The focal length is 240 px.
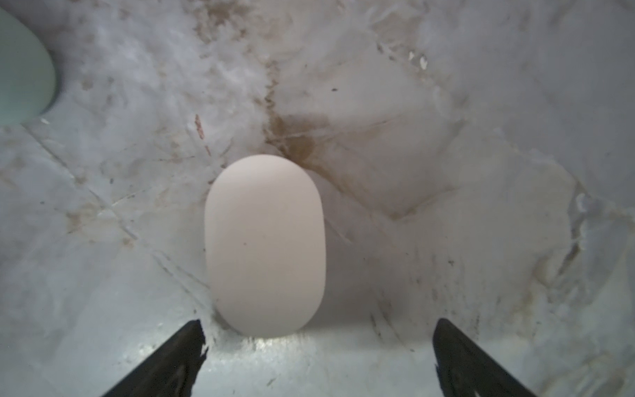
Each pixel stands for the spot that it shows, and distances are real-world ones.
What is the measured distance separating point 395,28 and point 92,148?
0.136 metres

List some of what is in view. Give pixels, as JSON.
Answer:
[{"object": "smooth white pebble-shaped charging case", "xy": [264, 245]}]

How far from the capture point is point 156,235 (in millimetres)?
102

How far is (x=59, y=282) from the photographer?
102 mm

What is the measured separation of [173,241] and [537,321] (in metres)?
0.170

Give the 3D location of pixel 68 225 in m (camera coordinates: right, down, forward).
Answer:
(-0.106, 0.011, 0.100)

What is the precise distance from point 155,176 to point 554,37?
0.596 ft

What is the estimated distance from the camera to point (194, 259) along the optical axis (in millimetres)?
103

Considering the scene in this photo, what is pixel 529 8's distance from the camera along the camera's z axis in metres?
0.101

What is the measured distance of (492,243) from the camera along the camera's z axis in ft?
0.350

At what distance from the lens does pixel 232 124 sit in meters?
0.100

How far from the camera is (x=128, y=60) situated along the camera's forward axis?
97 millimetres

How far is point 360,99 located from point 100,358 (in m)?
0.156

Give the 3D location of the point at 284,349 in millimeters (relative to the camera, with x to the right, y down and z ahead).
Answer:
(-15, 64, 107)

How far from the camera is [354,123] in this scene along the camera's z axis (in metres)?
0.101
